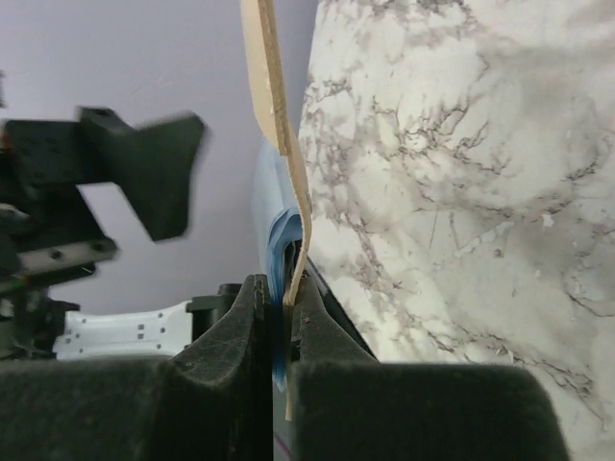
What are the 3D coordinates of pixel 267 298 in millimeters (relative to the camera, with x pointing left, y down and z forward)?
(11, 19, 119)

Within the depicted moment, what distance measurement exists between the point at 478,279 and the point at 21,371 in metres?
0.26

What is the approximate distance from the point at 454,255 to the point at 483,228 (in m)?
0.03

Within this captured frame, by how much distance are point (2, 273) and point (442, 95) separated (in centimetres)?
28.7

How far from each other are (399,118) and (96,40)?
1.558 ft

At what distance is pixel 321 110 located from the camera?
0.56m

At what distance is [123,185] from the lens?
0.22m

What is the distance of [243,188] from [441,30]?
1.551 feet

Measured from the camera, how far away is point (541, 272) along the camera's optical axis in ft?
0.71

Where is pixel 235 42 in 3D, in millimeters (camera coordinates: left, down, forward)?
(110, -287, 635)

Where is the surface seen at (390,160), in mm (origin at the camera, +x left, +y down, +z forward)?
(-74, -62, 372)

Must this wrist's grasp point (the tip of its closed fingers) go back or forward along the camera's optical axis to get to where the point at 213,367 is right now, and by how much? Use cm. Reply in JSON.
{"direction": "back", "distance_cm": 7.8}

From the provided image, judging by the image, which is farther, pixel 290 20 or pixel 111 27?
pixel 290 20

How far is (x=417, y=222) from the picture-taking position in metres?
0.33

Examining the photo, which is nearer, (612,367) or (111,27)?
(612,367)

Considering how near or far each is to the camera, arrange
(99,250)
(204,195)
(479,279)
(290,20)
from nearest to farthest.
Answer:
(99,250), (479,279), (290,20), (204,195)

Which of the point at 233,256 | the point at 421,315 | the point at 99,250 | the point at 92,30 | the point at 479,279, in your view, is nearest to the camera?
the point at 99,250

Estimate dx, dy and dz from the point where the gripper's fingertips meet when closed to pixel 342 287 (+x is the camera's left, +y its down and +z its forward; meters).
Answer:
(-0.046, 0.043, 0.313)

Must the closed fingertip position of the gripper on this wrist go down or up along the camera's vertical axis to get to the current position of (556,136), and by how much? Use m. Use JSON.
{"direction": "up", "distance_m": 0.067}

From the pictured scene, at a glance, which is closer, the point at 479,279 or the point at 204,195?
the point at 479,279

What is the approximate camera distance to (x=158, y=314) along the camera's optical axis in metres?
0.47

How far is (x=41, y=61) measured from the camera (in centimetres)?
57.7

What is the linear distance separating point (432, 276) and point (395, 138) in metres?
0.13

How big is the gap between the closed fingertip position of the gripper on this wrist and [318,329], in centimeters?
5.7

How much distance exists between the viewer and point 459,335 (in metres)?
0.27

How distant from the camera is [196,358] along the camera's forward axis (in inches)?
2.98

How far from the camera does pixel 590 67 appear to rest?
0.20m
